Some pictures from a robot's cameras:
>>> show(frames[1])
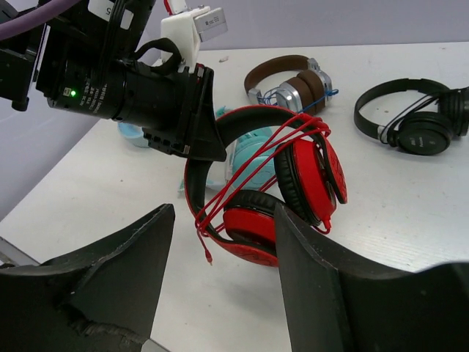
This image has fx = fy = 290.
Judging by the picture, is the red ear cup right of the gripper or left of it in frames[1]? right
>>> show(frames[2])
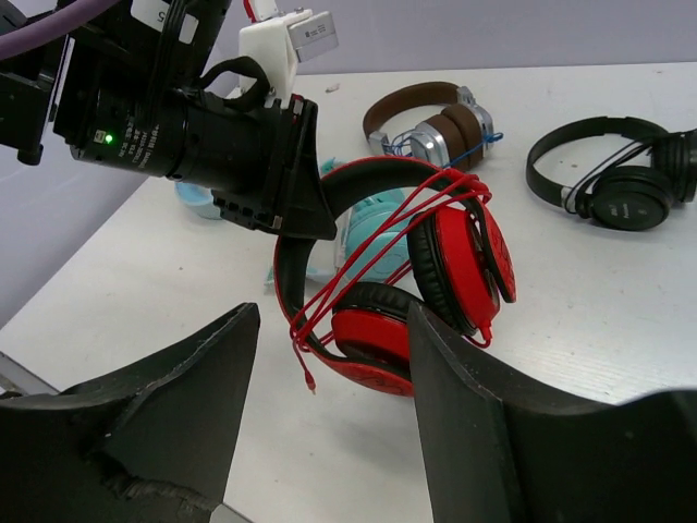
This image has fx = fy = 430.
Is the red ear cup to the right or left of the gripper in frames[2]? right
